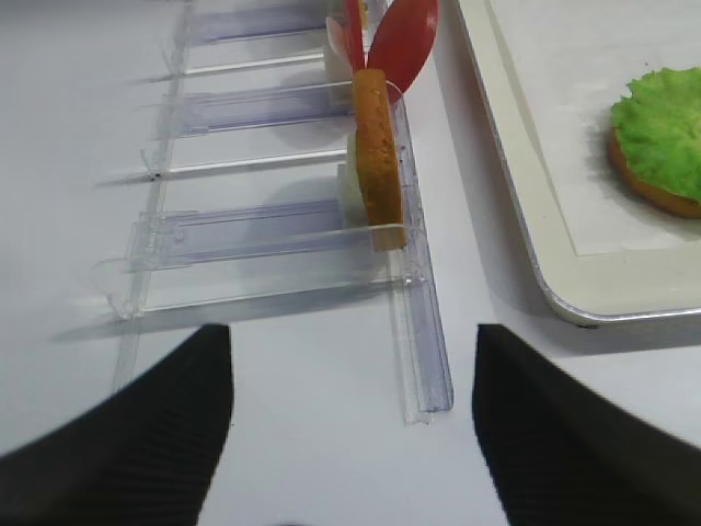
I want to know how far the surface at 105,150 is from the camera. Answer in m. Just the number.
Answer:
0.418
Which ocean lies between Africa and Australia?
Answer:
The Indian Ocean
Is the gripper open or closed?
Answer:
Open
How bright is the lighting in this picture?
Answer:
Bright and fairly even
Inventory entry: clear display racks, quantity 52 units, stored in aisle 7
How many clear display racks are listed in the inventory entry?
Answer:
52 units
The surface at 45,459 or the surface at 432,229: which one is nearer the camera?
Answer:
surface at 45,459
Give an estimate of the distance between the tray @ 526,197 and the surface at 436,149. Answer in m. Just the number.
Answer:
0.085
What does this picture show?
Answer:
Two dark gripper fingers reach over a pale surface with a clear plastic rack holding a few flat items, next to a cream tray with a piece of green lettuce on a brown base.
